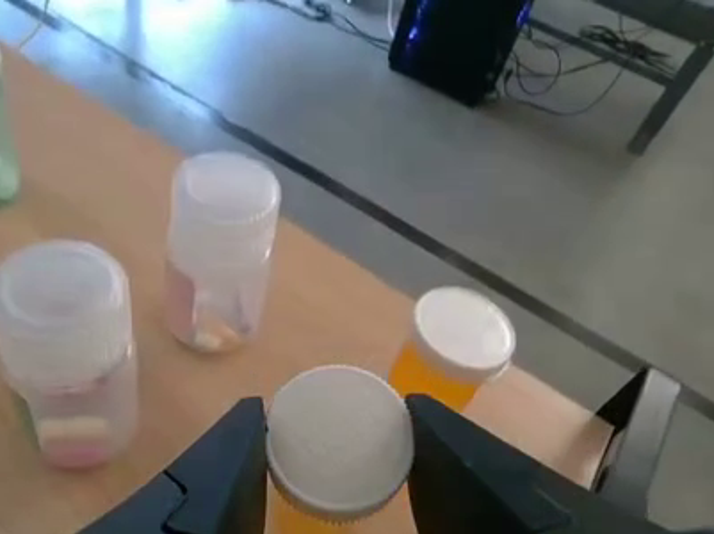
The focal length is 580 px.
Operator: A graduated filter darkens the photo progressively toward its bottom edge. Which of the white cap at (x=339, y=428) or the bottle at (x=225, y=186) gets darkened more?
Robot: the white cap
Operator: Reading the picture like a line of English text, which of the bottle at (x=225, y=186) or the white cap at (x=339, y=428) would you reach last?
Robot: the white cap
Operator: To get the bottle at (x=225, y=186) sharp after focusing on the white cap at (x=339, y=428), would the focus have to move closer in?
Robot: no
Operator: With depth measured from the camera, does `depth(the bottle at (x=225, y=186)) < depth(the white cap at (x=339, y=428))` hold?
Robot: no
Operator: After mirroring the image horizontally, which of the two has the larger x coordinate, the white cap at (x=339, y=428) or the bottle at (x=225, y=186)?
Robot: the bottle
